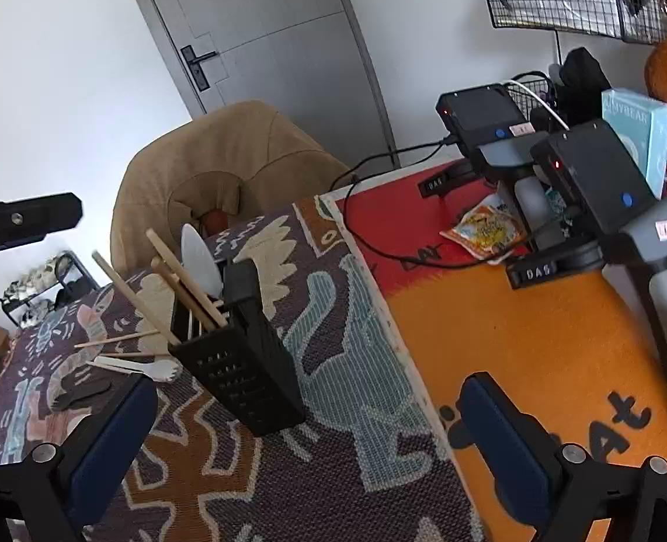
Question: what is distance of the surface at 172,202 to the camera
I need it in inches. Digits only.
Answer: 27

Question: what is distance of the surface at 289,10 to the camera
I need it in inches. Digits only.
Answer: 51

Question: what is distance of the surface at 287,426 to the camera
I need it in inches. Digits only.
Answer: 10

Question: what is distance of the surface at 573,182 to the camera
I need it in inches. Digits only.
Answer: 8

